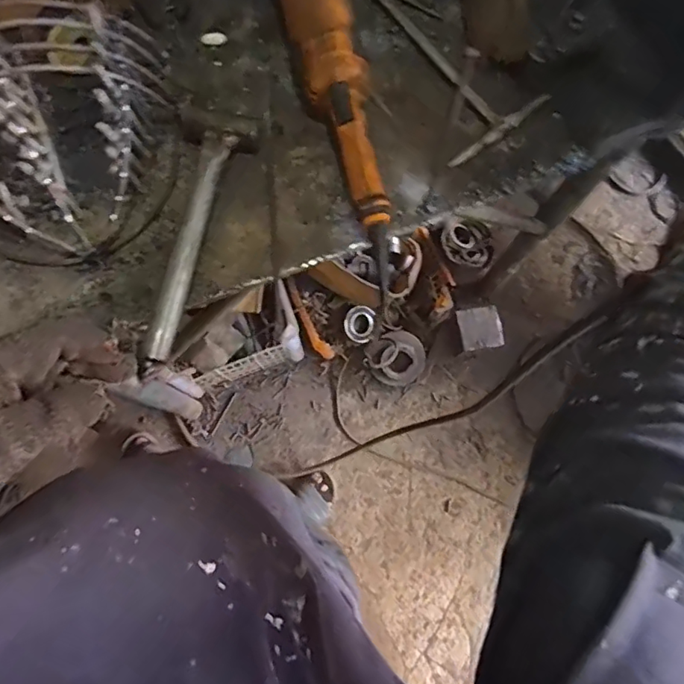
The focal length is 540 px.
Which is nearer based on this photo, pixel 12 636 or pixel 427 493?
pixel 12 636

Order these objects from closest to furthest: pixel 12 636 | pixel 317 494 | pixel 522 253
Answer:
pixel 12 636
pixel 522 253
pixel 317 494

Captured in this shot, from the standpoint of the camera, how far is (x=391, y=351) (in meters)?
1.249

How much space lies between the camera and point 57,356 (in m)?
0.339

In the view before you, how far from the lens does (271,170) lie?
51.6 cm

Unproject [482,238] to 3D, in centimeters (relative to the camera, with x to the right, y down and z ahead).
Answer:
(35.2, -26.1, 133.7)

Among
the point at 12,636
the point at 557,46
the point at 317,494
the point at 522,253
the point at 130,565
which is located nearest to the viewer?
the point at 12,636

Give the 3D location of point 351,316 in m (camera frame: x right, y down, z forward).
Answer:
(0.023, -0.063, 1.310)

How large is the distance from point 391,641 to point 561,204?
0.998 m

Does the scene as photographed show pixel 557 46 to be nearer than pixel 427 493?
Yes

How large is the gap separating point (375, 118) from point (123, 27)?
244 millimetres

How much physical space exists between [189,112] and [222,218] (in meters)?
0.106

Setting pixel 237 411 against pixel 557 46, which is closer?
pixel 557 46

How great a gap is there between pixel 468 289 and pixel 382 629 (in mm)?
814

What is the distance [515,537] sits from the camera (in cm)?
32.3

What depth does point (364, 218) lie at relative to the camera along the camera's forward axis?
0.459 m

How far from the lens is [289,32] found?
1.639 feet

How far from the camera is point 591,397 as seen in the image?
0.338 m

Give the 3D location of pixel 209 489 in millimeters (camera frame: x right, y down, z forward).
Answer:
(-93, 103, 380)

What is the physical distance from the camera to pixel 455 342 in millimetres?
1323

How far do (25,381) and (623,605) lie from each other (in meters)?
0.340

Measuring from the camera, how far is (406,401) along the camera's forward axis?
1.349 meters

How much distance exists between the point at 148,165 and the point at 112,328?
230 mm
